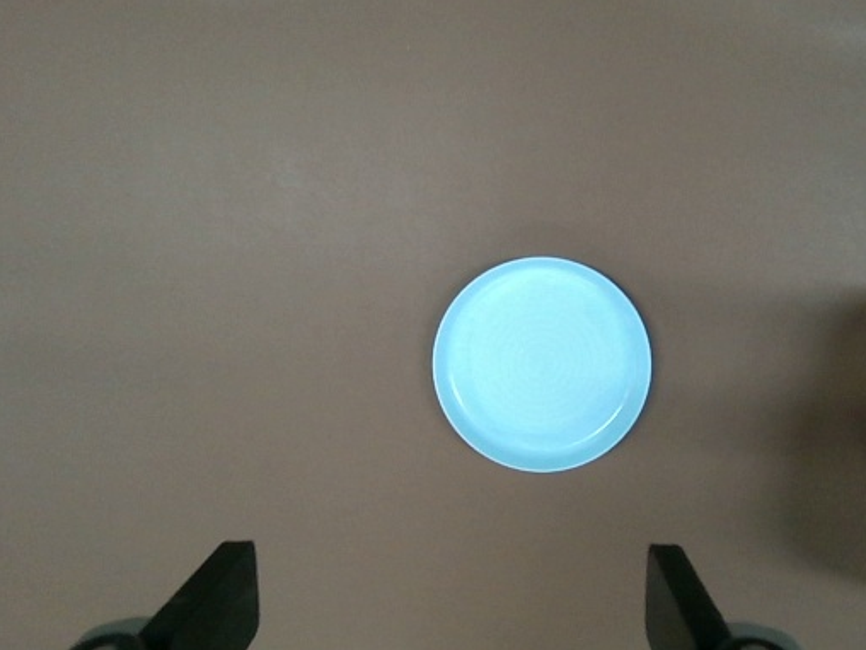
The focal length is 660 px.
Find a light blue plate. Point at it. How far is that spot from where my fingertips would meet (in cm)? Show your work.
Where the fingertips would meet: at (451, 581), depth ≈ 16.4 cm
Light blue plate: at (542, 345), depth ≈ 57.5 cm
Ahead = object depth - fingertip depth = 57.5 - 16.4 = 41.1 cm
Right of the fingertips ≈ 5.4 cm
Down from the fingertips ≈ -5.0 cm
Straight-line distance = sqrt(ahead^2 + right^2 + down^2) = sqrt(41.1^2 + 5.4^2 + (-5.0)^2) = 41.8 cm
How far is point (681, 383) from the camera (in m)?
0.57
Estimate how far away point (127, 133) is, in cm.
59.0
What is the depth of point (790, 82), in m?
0.54
